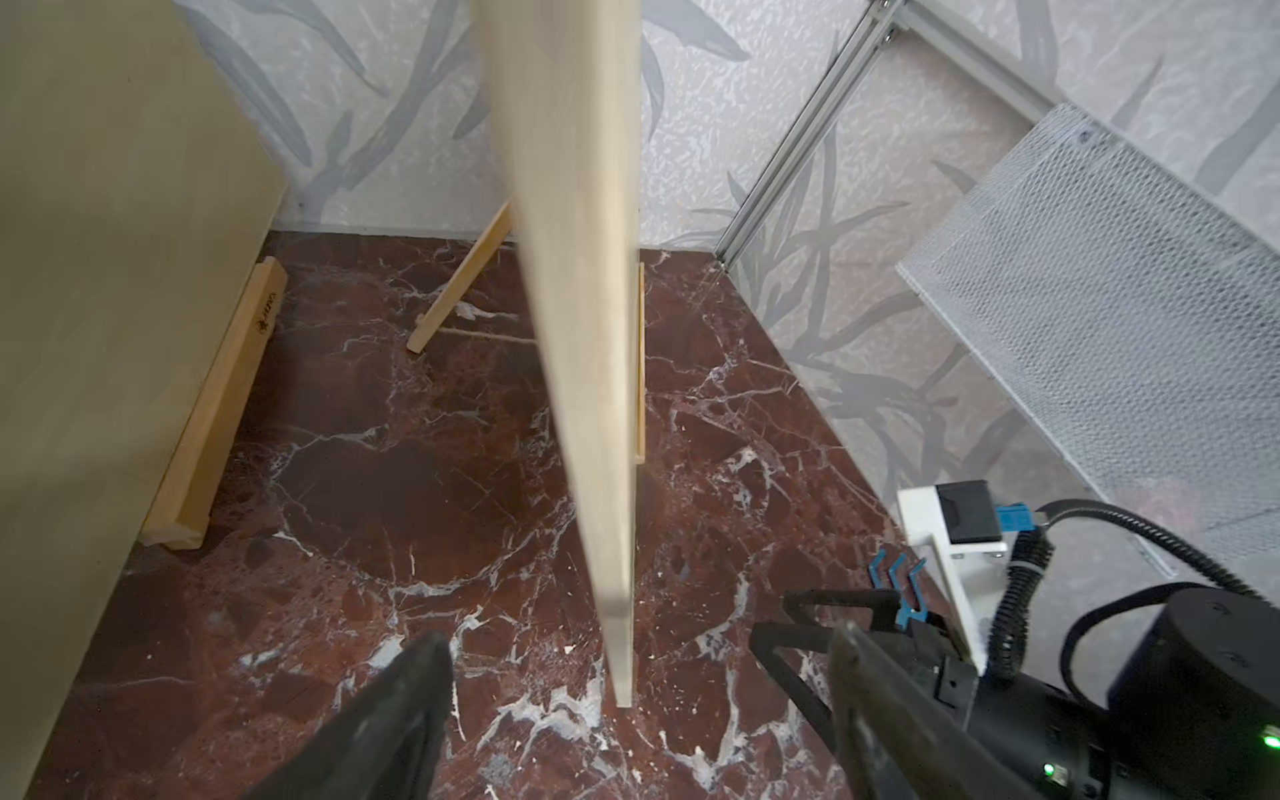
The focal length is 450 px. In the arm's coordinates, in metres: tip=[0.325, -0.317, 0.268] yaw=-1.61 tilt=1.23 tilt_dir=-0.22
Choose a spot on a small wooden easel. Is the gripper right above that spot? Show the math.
Small wooden easel: at (429, 318)
Going straight down, the gripper lands at: (450, 758)
Gap right in the image ≈ -0.098 m
Gap up in the image ≈ 0.277 m
Image right, in the arm's axes = (cos(yaw), sin(yaw)) = (cos(-1.61), sin(-1.61)) = (-0.039, -0.999)
Image up, in the arm's axes = (-sin(yaw), cos(yaw)) = (0.999, -0.039)
Move = gap right × image right + gap up × image up = -0.098 × (-0.039, -0.999) + 0.277 × (0.999, -0.039) = (0.281, 0.087) m
Goal = tip + move = (0.325, -0.317) + (0.281, 0.087) = (0.606, -0.230) m
Distance to move = √(0.281² + 0.087²) = 0.294 m
Lined up (within 0.02 m)? 0.294 ≥ 0.02, so no
